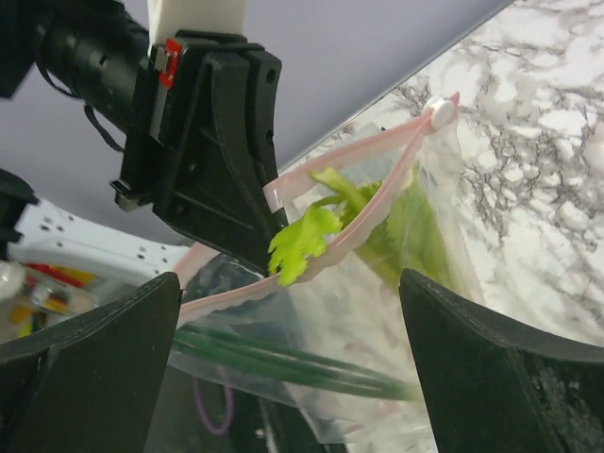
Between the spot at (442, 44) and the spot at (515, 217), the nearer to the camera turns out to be the spot at (515, 217).
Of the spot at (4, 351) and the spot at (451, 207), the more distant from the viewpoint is the spot at (451, 207).
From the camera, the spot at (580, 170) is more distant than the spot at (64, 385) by 37 centimeters.
